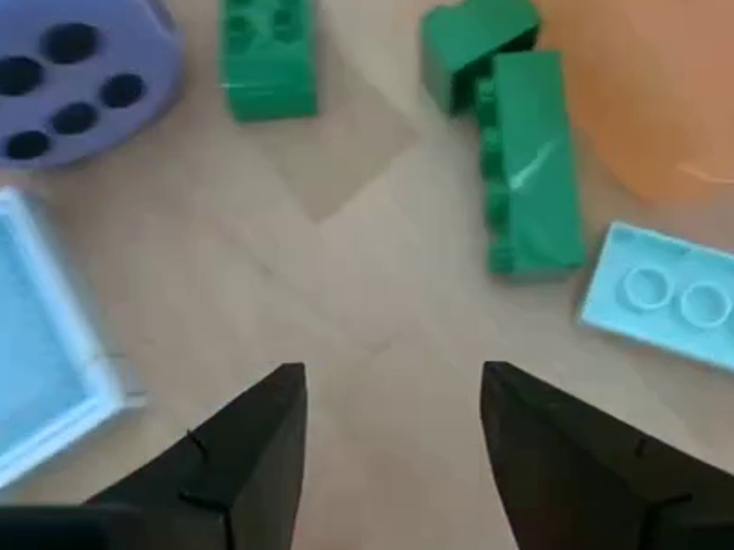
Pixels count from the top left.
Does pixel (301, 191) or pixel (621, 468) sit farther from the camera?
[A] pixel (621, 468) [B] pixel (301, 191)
[B] pixel (301, 191)
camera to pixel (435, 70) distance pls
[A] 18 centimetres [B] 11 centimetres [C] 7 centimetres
[A] 18 centimetres
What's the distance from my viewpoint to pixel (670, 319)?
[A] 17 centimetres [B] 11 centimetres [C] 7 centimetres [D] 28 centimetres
[A] 17 centimetres
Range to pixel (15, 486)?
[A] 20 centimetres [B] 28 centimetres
[A] 20 centimetres
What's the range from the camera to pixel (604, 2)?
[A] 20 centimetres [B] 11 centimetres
[A] 20 centimetres
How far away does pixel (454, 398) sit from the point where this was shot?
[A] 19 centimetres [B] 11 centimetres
[A] 19 centimetres
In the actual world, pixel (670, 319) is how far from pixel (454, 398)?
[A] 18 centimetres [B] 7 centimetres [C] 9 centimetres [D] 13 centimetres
[B] 7 centimetres
